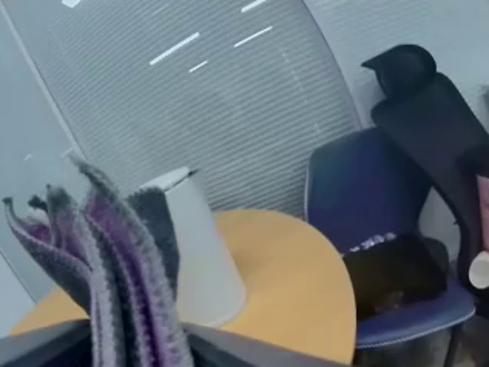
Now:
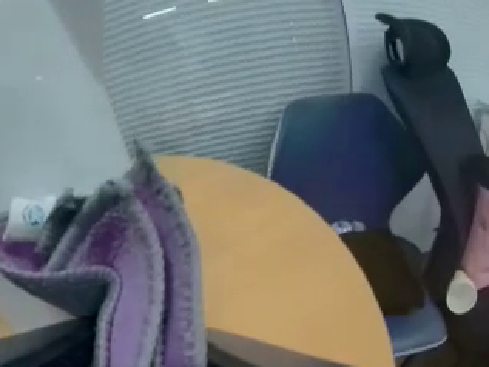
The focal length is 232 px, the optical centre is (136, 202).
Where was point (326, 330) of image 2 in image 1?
[317, 292]
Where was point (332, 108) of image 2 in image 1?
[345, 148]
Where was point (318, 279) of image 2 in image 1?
[316, 270]
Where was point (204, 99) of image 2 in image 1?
[247, 164]
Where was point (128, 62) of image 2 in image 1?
[188, 147]
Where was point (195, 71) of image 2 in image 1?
[236, 145]
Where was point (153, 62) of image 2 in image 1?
[205, 144]
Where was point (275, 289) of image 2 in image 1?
[293, 278]
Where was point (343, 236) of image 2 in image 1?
[374, 248]
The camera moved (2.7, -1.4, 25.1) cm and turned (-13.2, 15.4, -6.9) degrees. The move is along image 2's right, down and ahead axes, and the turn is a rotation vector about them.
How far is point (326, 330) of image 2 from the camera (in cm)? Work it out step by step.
Match in image 1: (317, 292)
Lens distortion: too large to triangulate
Depth by eye: about 14.3 cm
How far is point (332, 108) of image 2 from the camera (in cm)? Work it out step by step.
Match in image 1: (345, 148)
Lens distortion: too large to triangulate
Depth by eye: about 48.7 cm
